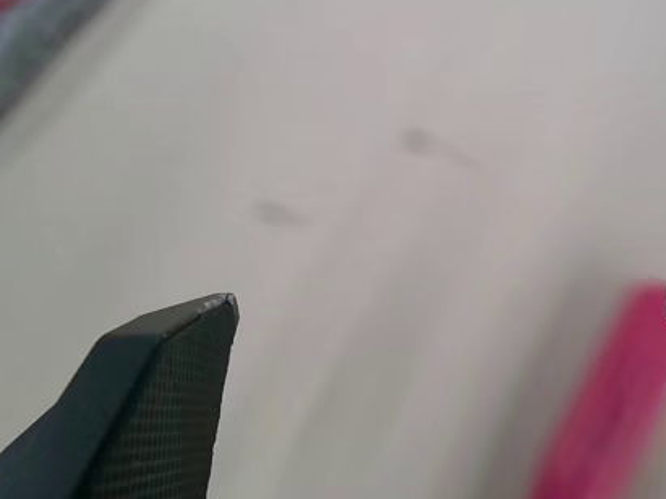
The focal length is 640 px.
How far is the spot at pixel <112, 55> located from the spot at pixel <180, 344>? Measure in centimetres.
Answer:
21.0 centimetres
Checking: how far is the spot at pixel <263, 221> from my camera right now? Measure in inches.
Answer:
8.2 inches
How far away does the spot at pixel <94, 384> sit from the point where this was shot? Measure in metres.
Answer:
0.069 metres
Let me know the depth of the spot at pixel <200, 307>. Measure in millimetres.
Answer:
90 millimetres
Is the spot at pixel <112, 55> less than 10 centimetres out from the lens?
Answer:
no
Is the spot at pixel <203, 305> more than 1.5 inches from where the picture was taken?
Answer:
yes
